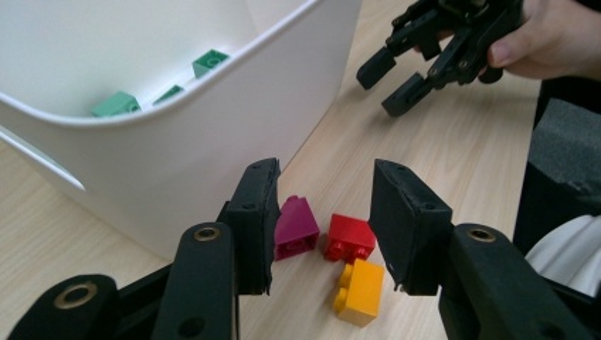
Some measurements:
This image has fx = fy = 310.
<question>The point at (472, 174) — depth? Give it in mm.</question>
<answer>287 millimeters</answer>
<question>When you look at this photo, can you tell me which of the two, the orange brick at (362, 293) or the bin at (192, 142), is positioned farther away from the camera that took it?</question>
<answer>the orange brick</answer>
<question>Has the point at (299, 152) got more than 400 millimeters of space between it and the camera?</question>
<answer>no</answer>
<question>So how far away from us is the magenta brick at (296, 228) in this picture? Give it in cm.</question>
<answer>21 centimeters</answer>
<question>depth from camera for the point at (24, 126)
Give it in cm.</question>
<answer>11 centimeters</answer>
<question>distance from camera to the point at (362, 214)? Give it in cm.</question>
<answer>25 centimeters</answer>
